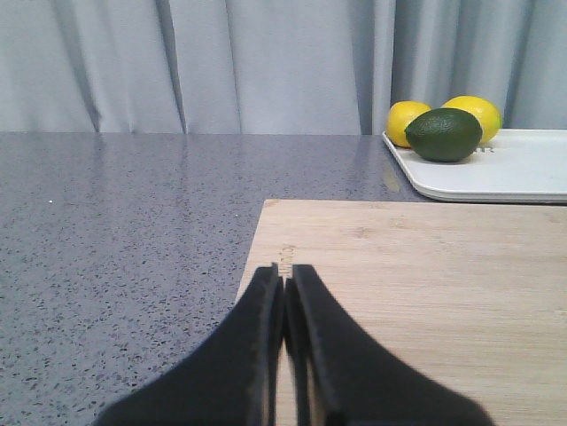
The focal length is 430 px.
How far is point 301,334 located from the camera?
0.093 metres

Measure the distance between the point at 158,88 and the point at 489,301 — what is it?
56.1 cm

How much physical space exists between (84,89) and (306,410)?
0.691 metres

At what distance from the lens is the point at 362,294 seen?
25.2cm

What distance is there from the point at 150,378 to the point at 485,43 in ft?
2.126

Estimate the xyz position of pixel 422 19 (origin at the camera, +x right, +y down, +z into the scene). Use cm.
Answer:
(20.3, -25.6, 64.5)

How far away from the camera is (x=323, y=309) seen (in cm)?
9.3

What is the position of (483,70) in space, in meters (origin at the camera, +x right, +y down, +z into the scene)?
(0.300, -0.185, 0.661)

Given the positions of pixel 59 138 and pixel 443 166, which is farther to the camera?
pixel 59 138

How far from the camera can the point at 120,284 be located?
11.42 inches

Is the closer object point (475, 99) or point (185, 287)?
point (185, 287)

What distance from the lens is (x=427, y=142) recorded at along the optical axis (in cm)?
51.2

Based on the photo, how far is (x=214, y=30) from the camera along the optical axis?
62.5 cm

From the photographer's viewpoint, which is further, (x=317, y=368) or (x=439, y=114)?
(x=439, y=114)

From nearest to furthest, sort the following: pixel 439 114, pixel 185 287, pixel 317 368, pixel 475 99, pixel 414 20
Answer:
1. pixel 317 368
2. pixel 185 287
3. pixel 439 114
4. pixel 475 99
5. pixel 414 20

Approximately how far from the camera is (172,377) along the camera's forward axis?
6.6 cm

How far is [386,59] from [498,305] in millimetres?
489

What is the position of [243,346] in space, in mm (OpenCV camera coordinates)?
(-7, 27, 76)

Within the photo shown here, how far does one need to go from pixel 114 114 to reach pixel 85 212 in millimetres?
322

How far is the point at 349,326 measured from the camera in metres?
0.085

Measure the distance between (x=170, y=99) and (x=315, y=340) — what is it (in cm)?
63.9

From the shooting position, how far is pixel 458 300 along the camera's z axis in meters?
0.248

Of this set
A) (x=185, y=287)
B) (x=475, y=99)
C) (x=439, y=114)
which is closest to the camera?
(x=185, y=287)
